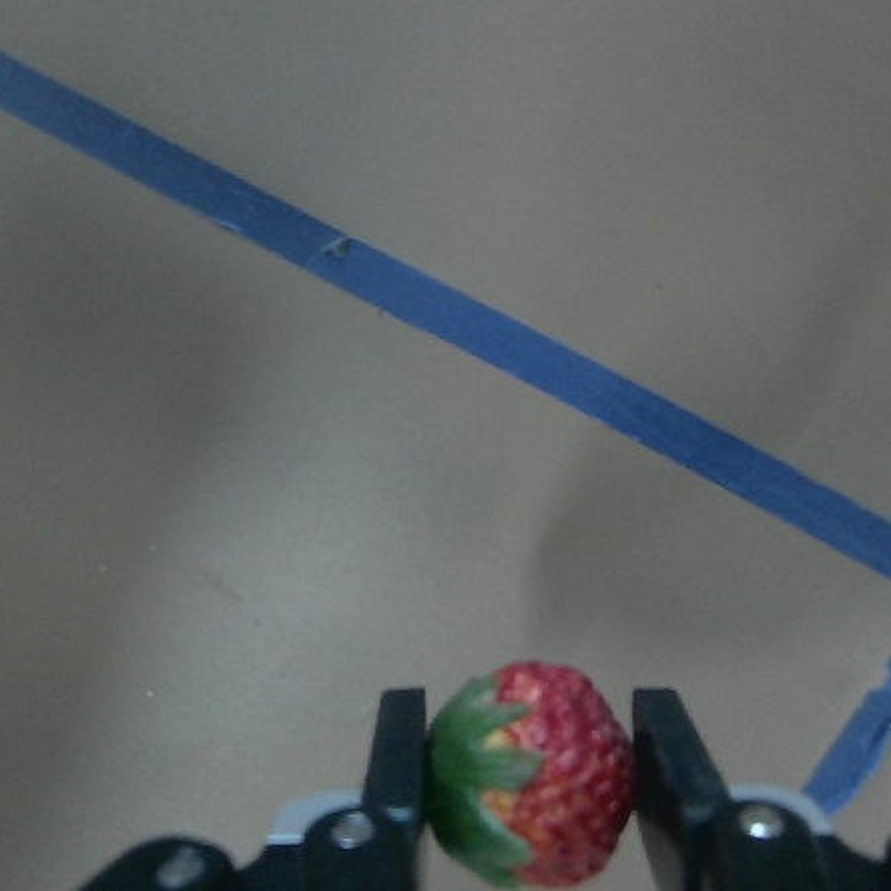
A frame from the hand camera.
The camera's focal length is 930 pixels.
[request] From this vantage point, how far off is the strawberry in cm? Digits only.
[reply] 13.2
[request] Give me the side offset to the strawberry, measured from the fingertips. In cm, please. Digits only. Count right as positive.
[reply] -0.2
